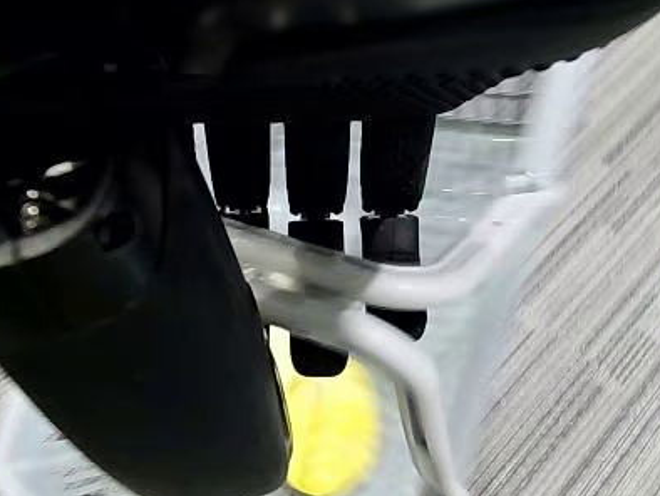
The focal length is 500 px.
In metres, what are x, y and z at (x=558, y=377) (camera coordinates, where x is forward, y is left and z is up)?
(0.620, -0.267, -0.154)

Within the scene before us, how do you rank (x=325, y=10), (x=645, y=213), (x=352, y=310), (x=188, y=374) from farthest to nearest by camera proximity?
(x=645, y=213) > (x=352, y=310) > (x=188, y=374) > (x=325, y=10)

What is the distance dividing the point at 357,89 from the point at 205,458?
0.210 ft

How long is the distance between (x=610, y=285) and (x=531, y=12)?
0.72 m

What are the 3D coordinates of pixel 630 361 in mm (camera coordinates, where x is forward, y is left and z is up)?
(647, -360, -138)

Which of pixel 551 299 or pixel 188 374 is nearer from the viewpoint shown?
pixel 188 374

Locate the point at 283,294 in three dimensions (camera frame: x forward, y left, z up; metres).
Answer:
(0.112, 0.010, -0.010)

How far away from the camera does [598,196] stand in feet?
2.45

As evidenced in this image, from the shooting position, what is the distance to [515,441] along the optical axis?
1.896 feet

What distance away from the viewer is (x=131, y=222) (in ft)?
0.19

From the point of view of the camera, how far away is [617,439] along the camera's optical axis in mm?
602

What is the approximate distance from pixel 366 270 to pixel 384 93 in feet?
0.17

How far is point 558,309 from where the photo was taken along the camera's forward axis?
0.66m

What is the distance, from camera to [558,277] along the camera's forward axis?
0.68 meters

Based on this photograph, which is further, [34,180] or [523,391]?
[523,391]

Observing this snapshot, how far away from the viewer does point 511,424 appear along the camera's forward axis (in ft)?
1.92

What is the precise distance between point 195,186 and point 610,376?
0.68m

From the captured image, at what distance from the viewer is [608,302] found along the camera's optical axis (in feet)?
2.22

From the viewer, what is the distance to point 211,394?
77mm

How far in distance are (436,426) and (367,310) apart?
6.2 cm

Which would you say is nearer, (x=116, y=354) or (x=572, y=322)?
(x=116, y=354)

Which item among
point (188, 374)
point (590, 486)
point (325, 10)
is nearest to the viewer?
point (325, 10)

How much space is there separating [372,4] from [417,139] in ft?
0.21
